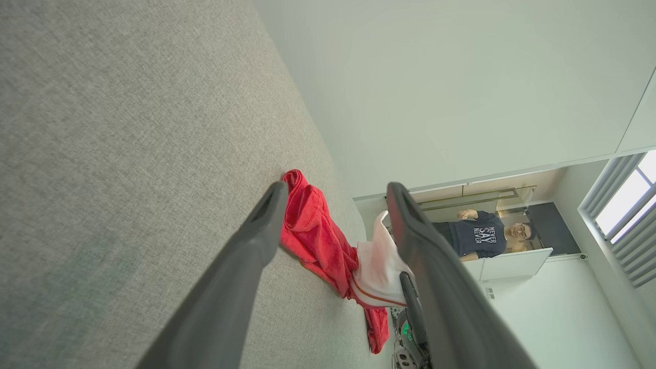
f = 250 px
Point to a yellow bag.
Yellow bag not found
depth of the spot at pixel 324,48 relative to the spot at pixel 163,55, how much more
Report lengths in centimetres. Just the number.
47.7
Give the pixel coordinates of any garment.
312,235
